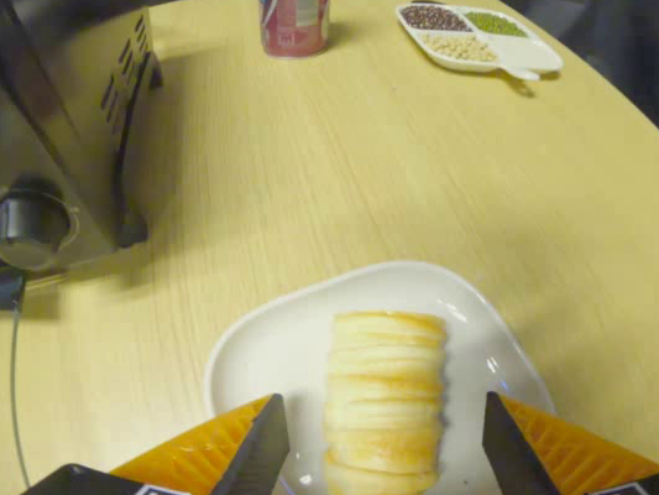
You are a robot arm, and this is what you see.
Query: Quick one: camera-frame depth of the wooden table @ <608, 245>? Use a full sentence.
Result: Relative to the camera, the wooden table @ <608, 245> sits at a depth of 220 millimeters.
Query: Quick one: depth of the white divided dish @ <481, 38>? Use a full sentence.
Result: Relative to the camera, the white divided dish @ <481, 38> sits at a depth of 331 millimeters.
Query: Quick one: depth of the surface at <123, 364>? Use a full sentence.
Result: Relative to the camera, the surface at <123, 364> sits at a depth of 176 millimeters.
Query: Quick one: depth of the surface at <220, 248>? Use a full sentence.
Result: Relative to the camera, the surface at <220, 248> sits at a depth of 215 millimeters.
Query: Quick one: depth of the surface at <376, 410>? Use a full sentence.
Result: Relative to the camera, the surface at <376, 410> sits at a depth of 143 millimeters.
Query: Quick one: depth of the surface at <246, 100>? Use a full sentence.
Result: Relative to the camera, the surface at <246, 100> sits at a depth of 286 millimeters.
